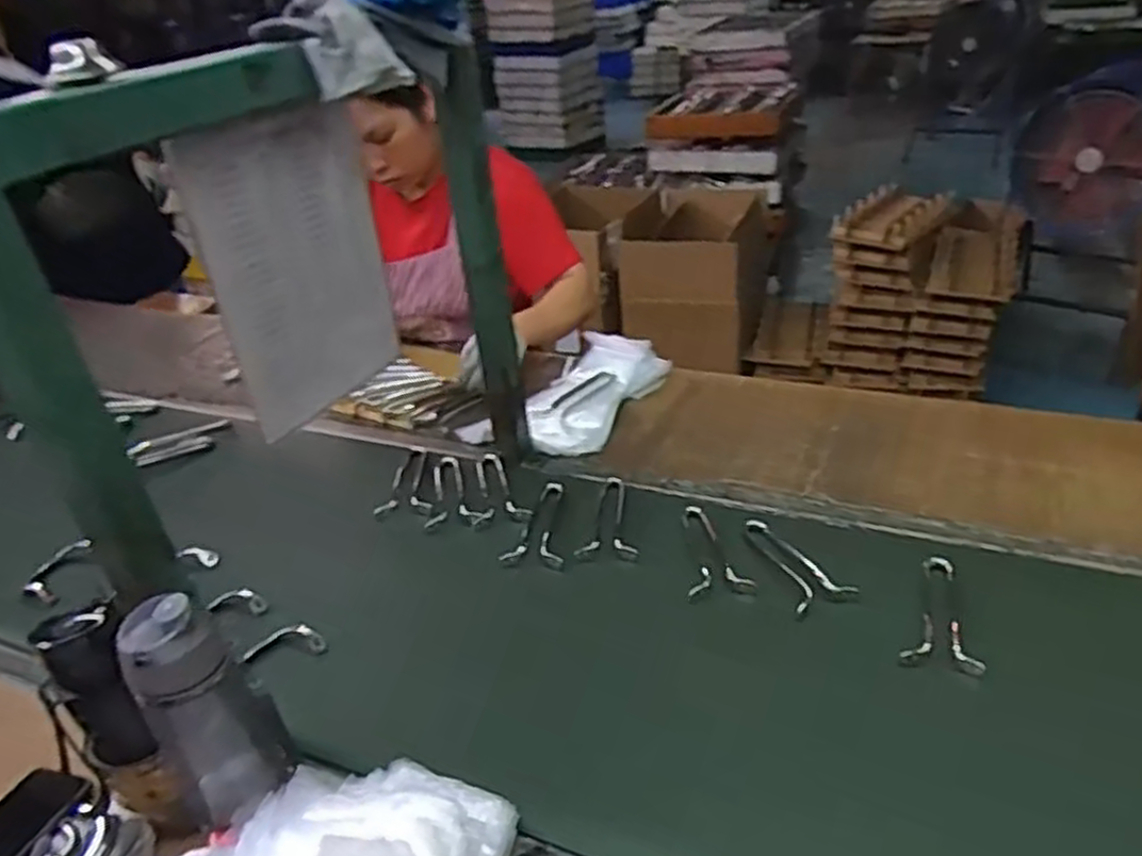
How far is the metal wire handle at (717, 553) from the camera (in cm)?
95.1
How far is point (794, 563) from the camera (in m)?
0.907
